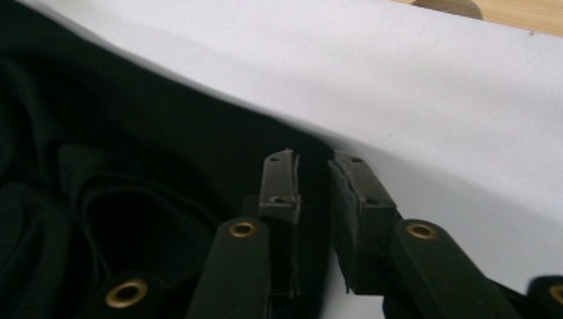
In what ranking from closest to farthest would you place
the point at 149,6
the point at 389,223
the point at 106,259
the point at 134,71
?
1. the point at 389,223
2. the point at 106,259
3. the point at 134,71
4. the point at 149,6

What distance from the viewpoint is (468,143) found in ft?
0.521

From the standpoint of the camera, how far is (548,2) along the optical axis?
19.9 cm

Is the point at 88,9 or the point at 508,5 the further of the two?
the point at 88,9

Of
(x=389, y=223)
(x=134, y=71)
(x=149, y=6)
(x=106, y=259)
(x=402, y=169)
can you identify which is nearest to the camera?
(x=389, y=223)

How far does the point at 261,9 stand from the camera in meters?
0.230

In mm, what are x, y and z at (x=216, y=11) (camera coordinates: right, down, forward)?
(-49, -111, 242)

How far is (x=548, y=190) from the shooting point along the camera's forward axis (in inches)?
5.61

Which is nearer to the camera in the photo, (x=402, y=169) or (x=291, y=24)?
(x=402, y=169)

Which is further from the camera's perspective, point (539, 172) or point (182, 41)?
point (182, 41)

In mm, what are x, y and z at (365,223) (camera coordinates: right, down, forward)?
(19, 14, 74)

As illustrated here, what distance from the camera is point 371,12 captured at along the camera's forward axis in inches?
8.05

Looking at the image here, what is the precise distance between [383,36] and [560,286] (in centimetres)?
16.9

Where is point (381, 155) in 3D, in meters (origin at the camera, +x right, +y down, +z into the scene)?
(0.051, -0.002, 0.168)

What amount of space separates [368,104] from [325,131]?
0.028m

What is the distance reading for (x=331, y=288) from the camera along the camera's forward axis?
144 millimetres

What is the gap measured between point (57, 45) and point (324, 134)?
22.8 centimetres

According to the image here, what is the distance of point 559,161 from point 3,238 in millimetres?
268

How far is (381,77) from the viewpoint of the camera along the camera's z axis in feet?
0.607

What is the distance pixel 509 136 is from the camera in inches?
6.11

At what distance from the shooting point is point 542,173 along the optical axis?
0.146 metres

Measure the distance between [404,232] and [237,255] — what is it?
3.5 centimetres

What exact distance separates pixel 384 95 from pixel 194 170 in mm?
113
